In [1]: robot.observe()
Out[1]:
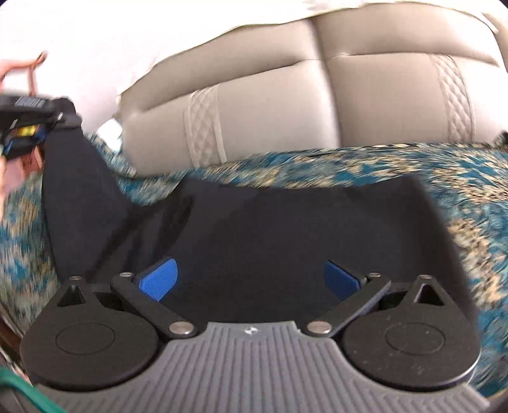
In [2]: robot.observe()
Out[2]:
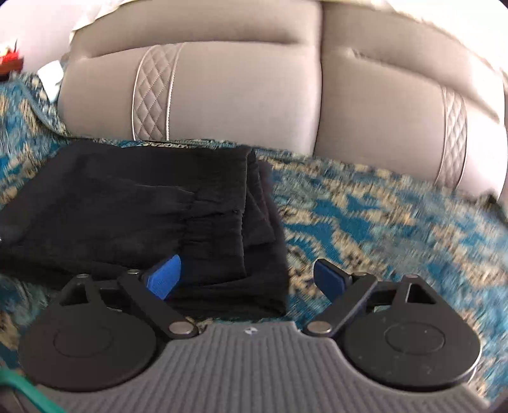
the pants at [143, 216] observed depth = 178 millimeters
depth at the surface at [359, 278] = 85 millimeters
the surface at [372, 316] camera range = 57 millimeters
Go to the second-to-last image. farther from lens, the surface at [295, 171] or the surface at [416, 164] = the surface at [295, 171]
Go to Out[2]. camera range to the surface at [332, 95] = 419 millimeters
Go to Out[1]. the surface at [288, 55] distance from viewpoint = 523 millimeters
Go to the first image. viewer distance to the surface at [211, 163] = 601 millimeters
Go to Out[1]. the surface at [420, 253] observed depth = 165 millimeters
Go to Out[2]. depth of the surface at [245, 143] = 437 millimeters
